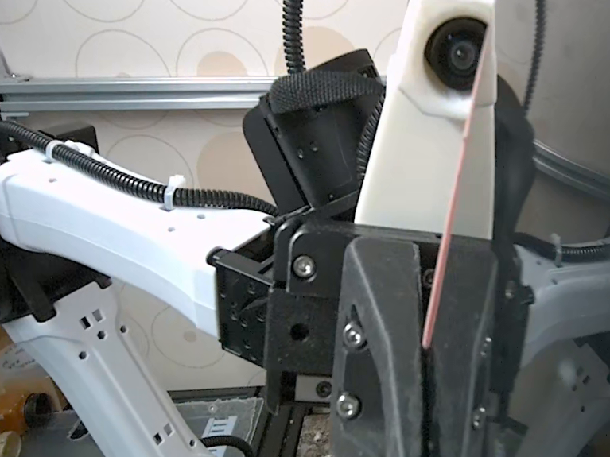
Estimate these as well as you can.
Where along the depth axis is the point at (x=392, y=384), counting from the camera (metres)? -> 0.12 m
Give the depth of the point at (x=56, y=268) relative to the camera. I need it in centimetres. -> 41 cm
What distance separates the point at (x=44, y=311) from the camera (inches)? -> 16 in
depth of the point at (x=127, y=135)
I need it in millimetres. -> 736 mm
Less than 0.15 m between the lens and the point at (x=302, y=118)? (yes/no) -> no
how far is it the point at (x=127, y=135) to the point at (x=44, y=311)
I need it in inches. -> 14 in
